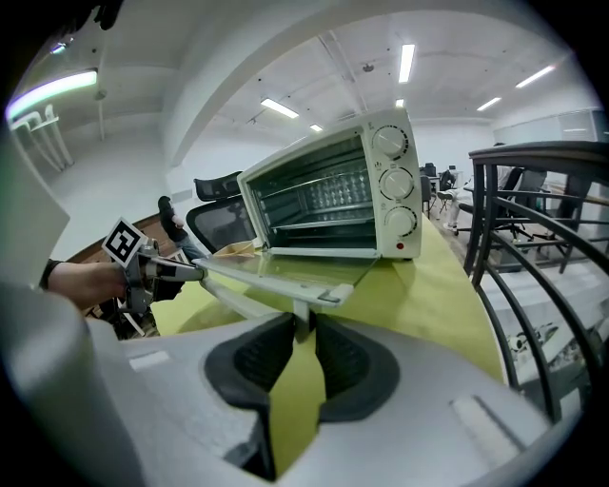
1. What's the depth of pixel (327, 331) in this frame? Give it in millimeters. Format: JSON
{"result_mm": 87}
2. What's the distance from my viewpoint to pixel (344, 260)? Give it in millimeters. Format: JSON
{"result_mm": 334}
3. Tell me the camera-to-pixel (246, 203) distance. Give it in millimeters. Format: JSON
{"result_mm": 396}
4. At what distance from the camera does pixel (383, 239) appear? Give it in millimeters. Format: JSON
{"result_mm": 243}
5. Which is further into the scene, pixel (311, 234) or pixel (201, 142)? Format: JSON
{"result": "pixel (201, 142)"}
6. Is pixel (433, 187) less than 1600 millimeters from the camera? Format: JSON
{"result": false}
